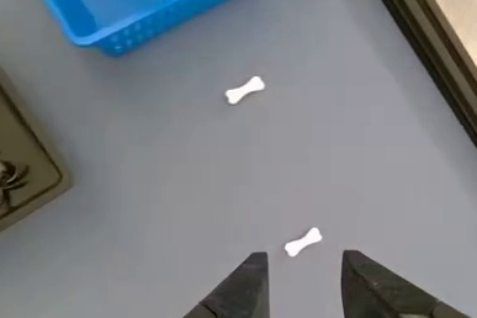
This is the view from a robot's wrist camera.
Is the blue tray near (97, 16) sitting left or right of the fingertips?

Left, I think.

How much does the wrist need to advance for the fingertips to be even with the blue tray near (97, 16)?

Estimated 17.1 centimetres.

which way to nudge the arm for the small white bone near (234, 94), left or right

I'm going with left.

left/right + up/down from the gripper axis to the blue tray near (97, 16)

It's 11.3 centimetres left and 8.1 centimetres up.

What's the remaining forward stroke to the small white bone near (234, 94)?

Around 16.9 centimetres forward.

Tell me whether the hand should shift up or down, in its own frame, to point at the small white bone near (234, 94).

Move up.

